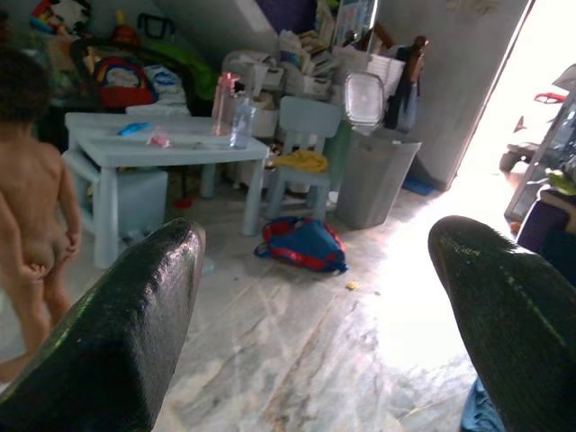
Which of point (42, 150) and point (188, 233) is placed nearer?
point (188, 233)

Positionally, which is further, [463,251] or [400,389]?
[400,389]

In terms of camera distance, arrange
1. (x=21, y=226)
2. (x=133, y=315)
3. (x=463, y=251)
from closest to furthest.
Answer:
(x=133, y=315), (x=463, y=251), (x=21, y=226)

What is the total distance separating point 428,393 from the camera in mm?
1172

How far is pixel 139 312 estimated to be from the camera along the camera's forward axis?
6.1 cm

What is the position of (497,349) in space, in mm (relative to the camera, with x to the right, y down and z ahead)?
(41, 28, 72)

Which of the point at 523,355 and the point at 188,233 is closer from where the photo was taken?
the point at 523,355

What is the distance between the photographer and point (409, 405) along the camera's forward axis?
1115 mm

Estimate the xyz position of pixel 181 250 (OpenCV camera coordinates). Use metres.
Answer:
(-0.024, 0.009, 0.083)

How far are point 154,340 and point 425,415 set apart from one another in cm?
127.4

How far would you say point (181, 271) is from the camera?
81 millimetres

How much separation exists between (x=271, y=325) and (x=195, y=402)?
371 mm

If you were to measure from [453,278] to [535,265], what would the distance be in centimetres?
2.0

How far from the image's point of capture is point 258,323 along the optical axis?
4.124ft

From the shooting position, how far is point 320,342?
1.245 metres

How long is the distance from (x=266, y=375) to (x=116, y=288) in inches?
44.49

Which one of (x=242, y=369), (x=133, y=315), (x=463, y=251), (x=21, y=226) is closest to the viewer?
(x=133, y=315)

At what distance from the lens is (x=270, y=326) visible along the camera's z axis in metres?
1.261

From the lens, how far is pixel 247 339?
1189 mm

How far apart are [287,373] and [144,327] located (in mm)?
1147

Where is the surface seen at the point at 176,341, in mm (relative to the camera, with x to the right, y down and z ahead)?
(-24, 29, 80)

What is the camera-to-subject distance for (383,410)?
3.533ft

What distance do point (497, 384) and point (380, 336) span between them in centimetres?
137.2
